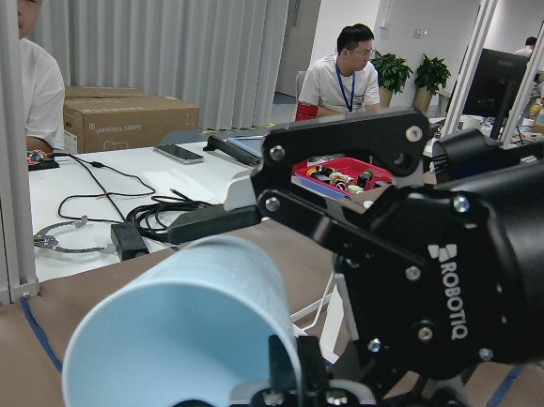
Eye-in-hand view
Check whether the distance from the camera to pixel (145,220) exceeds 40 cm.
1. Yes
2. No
1
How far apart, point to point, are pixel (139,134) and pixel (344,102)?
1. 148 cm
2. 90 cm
1
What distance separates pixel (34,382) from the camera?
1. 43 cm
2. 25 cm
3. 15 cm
1
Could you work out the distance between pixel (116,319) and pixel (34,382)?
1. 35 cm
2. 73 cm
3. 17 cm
1
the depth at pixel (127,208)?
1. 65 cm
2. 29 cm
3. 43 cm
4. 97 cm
4
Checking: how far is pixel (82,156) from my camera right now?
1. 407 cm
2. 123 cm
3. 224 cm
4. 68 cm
2
